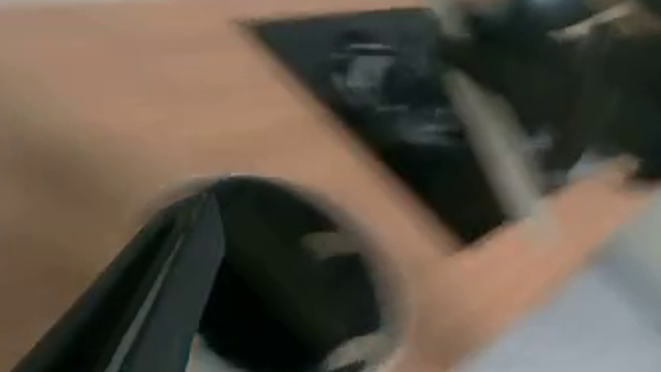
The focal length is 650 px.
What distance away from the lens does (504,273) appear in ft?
2.592

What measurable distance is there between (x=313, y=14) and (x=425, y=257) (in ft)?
1.527

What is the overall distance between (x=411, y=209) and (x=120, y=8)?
1.356 feet

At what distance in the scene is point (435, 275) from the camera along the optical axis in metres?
0.723

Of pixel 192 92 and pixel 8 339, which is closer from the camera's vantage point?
pixel 8 339

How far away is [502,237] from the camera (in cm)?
83.5

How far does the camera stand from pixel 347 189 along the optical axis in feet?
2.486

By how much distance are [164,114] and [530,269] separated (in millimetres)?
480

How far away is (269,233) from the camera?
1.200 ft

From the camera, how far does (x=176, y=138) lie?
695mm

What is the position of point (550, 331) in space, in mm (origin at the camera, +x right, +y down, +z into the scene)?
(673, 442, 1880)

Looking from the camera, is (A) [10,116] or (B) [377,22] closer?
(A) [10,116]

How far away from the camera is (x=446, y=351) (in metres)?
0.649

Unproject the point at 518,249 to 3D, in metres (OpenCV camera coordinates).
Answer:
(0.251, 0.084, 0.833)

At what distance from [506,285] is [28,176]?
520 mm

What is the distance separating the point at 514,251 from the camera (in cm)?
82.8

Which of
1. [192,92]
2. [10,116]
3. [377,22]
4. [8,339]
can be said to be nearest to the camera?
[8,339]

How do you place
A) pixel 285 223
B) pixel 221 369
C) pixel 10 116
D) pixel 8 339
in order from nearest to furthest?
1. pixel 221 369
2. pixel 285 223
3. pixel 8 339
4. pixel 10 116

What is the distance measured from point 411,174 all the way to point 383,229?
0.430ft

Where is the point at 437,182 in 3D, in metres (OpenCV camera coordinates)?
(0.144, -0.005, 0.853)

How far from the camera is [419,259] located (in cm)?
72.9

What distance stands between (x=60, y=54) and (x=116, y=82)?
5.6 centimetres
